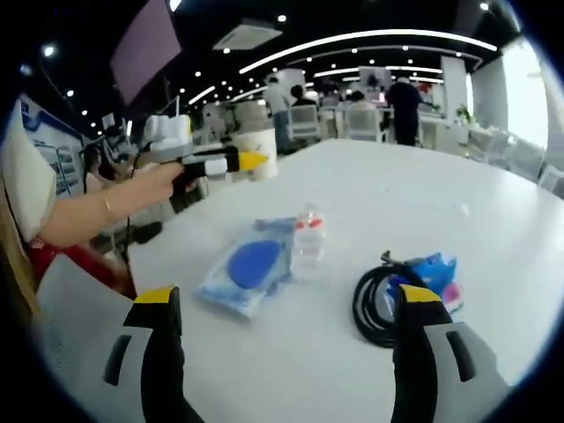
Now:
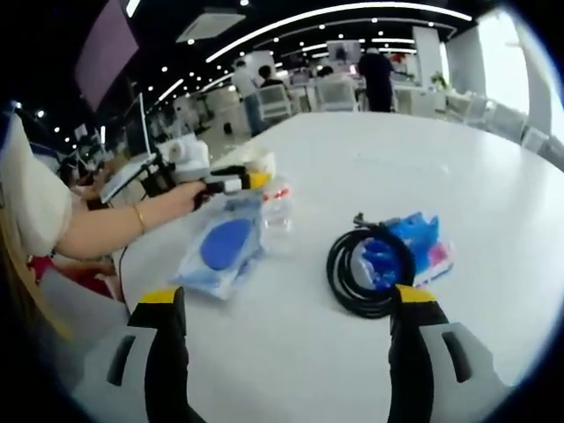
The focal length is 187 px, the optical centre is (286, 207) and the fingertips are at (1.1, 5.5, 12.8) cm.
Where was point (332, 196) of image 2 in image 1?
[361, 230]
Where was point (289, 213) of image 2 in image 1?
[322, 244]
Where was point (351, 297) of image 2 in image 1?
[372, 328]
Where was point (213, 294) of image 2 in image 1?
[240, 312]
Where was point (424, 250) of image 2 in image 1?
[439, 289]
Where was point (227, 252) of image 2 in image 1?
[255, 272]
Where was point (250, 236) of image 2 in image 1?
[279, 259]
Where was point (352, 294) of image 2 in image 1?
[374, 325]
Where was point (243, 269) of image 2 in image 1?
[271, 291]
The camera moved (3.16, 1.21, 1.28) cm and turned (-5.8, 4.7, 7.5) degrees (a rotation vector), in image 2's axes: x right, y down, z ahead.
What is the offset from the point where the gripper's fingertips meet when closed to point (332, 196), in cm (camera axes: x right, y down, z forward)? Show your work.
In image 1: (361, 230)
Lens distortion: too large to triangulate
Depth by eye ≈ 34.1 cm
Right of the camera ≈ 8.6 cm
Down from the camera ≈ -2.2 cm
From the fingertips = (right, down, depth) − fingertips = (8.6, -2.2, 34.1) − (1.1, 5.5, 12.8) = (7.5, -7.7, 21.3) cm
Is that point where the fingertips would close? no
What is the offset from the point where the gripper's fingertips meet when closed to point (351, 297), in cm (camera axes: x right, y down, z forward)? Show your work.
In image 1: (372, 328)
Lens distortion: too large to triangulate
Depth by eye ≈ 17.8 cm
Right of the camera ≈ 7.0 cm
Down from the camera ≈ 9.7 cm
From the fingertips = (right, down, depth) − fingertips = (7.0, 9.7, 17.8) − (1.1, 5.5, 12.8) = (5.9, 4.2, 5.0) cm
Is that point where the fingertips would close? no
